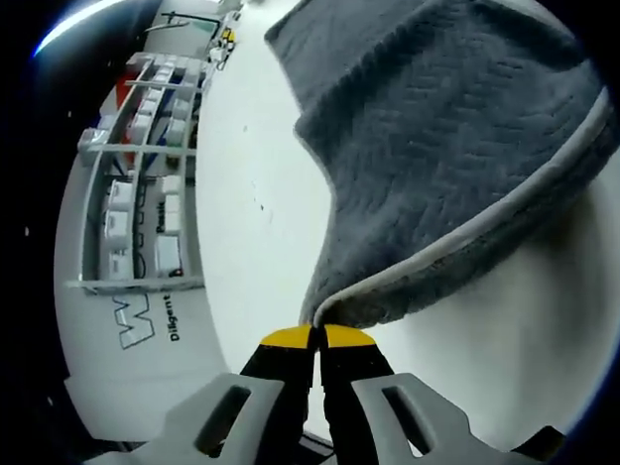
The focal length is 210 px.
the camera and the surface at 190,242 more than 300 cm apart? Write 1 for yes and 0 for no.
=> 0
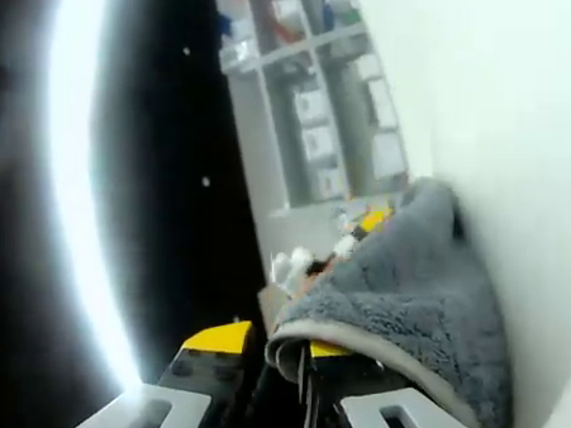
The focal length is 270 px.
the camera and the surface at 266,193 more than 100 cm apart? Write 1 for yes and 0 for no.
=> 1
